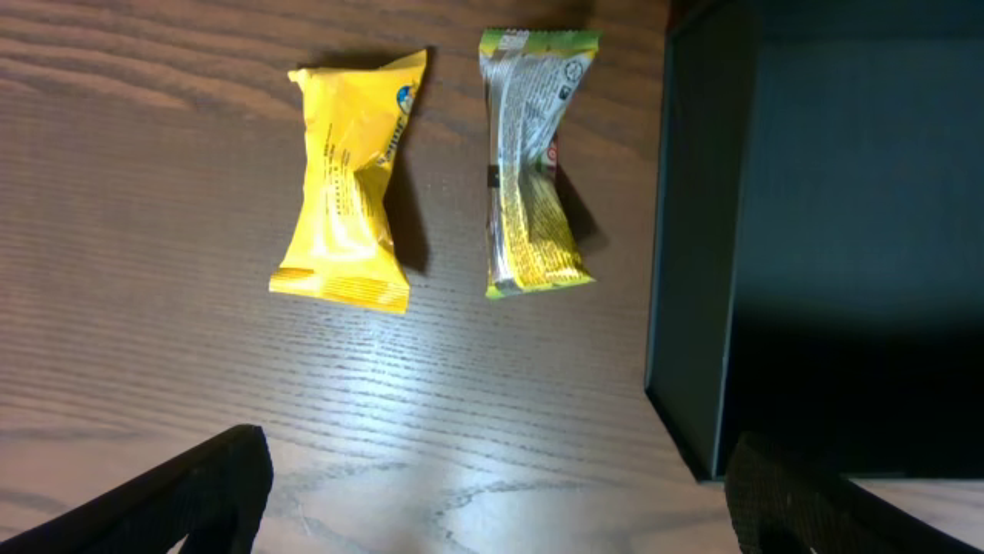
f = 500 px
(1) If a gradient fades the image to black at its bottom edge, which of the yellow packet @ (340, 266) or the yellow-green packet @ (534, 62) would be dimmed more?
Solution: The yellow packet
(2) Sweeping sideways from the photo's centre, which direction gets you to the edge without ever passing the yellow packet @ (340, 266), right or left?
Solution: Right
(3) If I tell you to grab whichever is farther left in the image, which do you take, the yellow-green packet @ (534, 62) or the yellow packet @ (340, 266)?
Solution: The yellow packet
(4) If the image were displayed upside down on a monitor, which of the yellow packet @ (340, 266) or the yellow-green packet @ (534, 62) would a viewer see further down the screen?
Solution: The yellow-green packet
